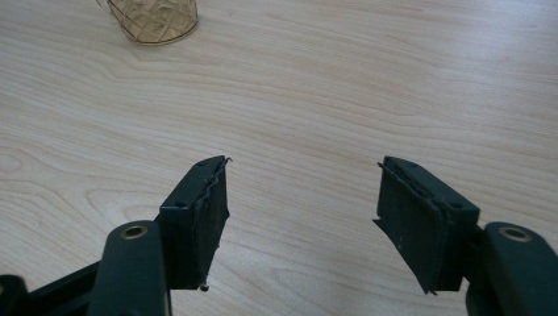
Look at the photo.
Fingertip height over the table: 1.7 inches.
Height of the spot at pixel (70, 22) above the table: 0.0 inches.
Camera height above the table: 5.4 inches.
